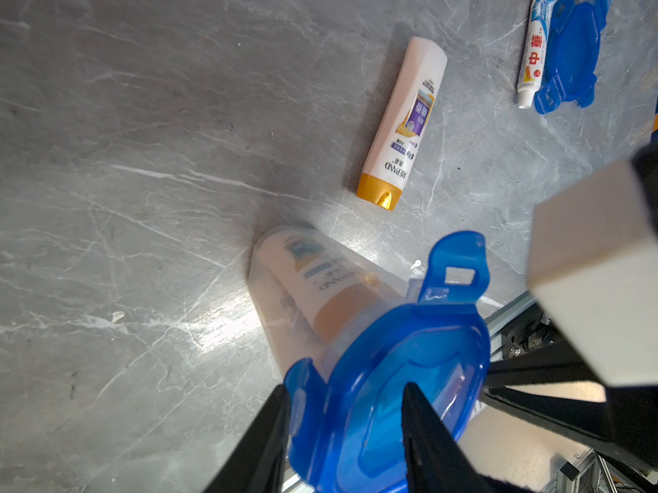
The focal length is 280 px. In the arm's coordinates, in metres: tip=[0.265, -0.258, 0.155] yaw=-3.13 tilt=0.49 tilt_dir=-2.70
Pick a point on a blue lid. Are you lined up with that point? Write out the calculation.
Blue lid: pixel (426, 344)
Spot straight below the gripper: (347, 398)
Error right in the picture ~ 0.029 m
Error up in the picture ~ 0.014 m
Picture right, in the arm's axes = (cos(yaw), sin(yaw)) = (cos(-3.13), sin(-3.13)) = (-1.000, -0.012)
Picture up, in the arm's axes = (-sin(yaw), cos(yaw)) = (0.012, -1.000)
Move = error right * picture right + error up * picture up = 0.029 * (-1.000, -0.012) + 0.014 * (0.012, -1.000) = (-0.029, -0.014) m
Goal = tip + move = (0.265, -0.258) + (-0.029, -0.014) = (0.236, -0.272) m
Length of the move = sqrt((-0.029)**2 + (-0.014)**2) = 0.032 m
Lined up (within 0.02 m)? 0.032 >= 0.02, so no
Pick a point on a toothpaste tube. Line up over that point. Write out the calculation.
Toothpaste tube: pixel (530, 77)
Spot straight below the gripper: (347, 398)
Error right in the picture ~ 0.259 m
Error up in the picture ~ 0.147 m
Picture right, in the arm's axes = (cos(yaw), sin(yaw)) = (cos(-3.13), sin(-3.13)) = (-1.000, -0.012)
Picture up, in the arm's axes = (-sin(yaw), cos(yaw)) = (0.012, -1.000)
Move = error right * picture right + error up * picture up = 0.259 * (-1.000, -0.012) + 0.147 * (0.012, -1.000) = (-0.257, -0.150) m
Goal = tip + move = (0.265, -0.258) + (-0.257, -0.150) = (0.008, -0.408) m
Length of the move = sqrt((-0.257)**2 + (-0.150)**2) = 0.298 m
Lined up already (within 0.02 m)? 0.298 >= 0.02, so no
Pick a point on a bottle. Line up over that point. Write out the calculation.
Bottle: pixel (406, 115)
Spot straight below the gripper: (347, 398)
Error right in the picture ~ 0.104 m
Error up in the picture ~ 0.105 m
Picture right, in the arm's axes = (cos(yaw), sin(yaw)) = (cos(-3.13), sin(-3.13)) = (-1.000, -0.012)
Picture up, in the arm's axes = (-sin(yaw), cos(yaw)) = (0.012, -1.000)
Move = error right * picture right + error up * picture up = 0.104 * (-1.000, -0.012) + 0.105 * (0.012, -1.000) = (-0.103, -0.106) m
Goal = tip + move = (0.265, -0.258) + (-0.103, -0.106) = (0.162, -0.364) m
Length of the move = sqrt((-0.103)**2 + (-0.106)**2) = 0.148 m
Lined up already (within 0.02 m)? 0.148 >= 0.02, so no
